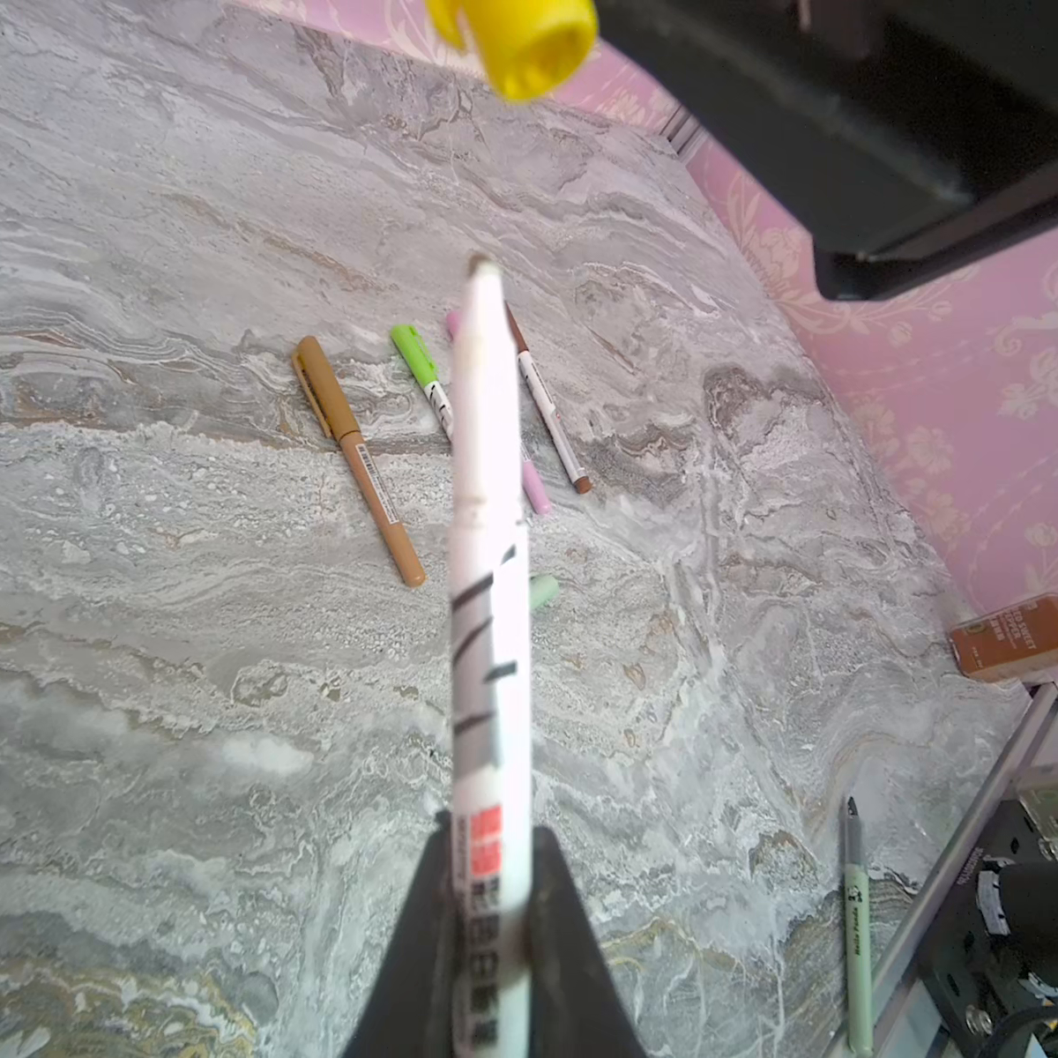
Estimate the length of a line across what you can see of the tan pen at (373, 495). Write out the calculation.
Physical span ≈ 13.5 cm
Edges: (300, 342), (417, 585)
Span in pixels = √((417 - 300)² + (585 - 342)²) = 270 px
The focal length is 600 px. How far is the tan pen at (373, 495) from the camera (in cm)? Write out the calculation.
Distance = focal length × physical span / span in pixels = 600 × 13.5 / 270 = 30.0 cm
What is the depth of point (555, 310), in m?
0.46
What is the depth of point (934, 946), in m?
0.35
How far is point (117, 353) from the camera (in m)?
0.27
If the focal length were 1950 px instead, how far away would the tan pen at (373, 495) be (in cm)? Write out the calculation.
Distance = focal length × physical span / span in pixels = 1950 × 13.5 / 270 = 97.5 cm
